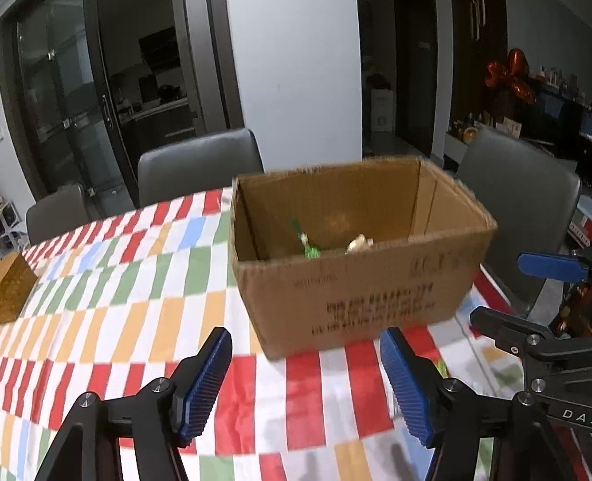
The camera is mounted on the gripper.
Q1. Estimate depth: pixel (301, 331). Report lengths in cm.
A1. Depth: 24.4 cm.

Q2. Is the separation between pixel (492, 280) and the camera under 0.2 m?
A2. No.

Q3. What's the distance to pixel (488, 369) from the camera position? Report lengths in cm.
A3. 22.6 cm or so.

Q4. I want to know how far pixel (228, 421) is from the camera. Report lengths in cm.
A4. 22.5 cm, roughly.

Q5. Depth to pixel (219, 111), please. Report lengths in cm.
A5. Close to 129.0 cm.

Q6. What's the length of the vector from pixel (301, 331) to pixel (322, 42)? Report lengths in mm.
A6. Straight line: 1286 mm.

